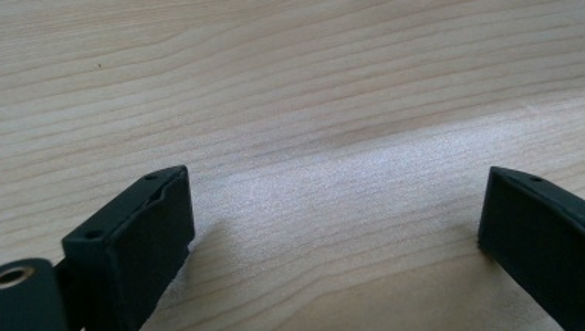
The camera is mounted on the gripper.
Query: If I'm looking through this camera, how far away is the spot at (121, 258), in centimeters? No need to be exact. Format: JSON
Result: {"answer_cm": 6}
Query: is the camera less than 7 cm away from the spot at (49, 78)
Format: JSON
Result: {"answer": false}
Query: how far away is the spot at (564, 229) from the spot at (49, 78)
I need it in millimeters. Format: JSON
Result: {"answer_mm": 181}
